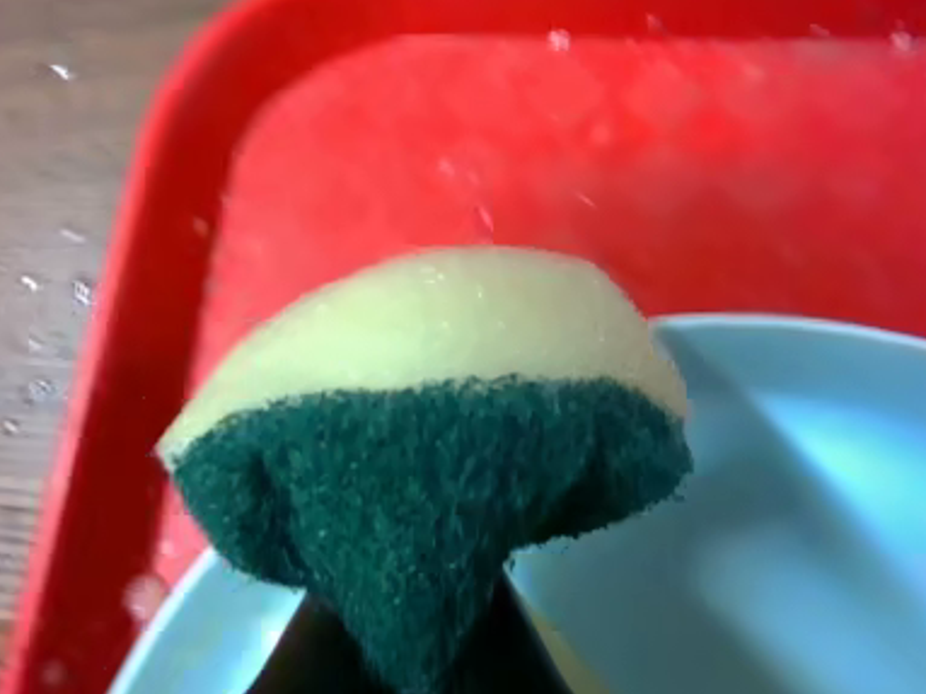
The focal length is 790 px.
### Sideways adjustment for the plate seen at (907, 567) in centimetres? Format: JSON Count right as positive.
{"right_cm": 7.3}

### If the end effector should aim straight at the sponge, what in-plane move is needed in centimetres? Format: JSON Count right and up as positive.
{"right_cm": 0.2, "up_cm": 3.4}

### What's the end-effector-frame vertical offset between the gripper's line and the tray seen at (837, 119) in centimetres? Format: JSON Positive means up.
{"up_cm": 3.8}

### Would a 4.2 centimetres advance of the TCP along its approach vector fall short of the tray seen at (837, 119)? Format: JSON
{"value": true}

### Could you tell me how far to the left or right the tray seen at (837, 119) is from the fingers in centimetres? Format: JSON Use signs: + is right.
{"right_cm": 7.8}

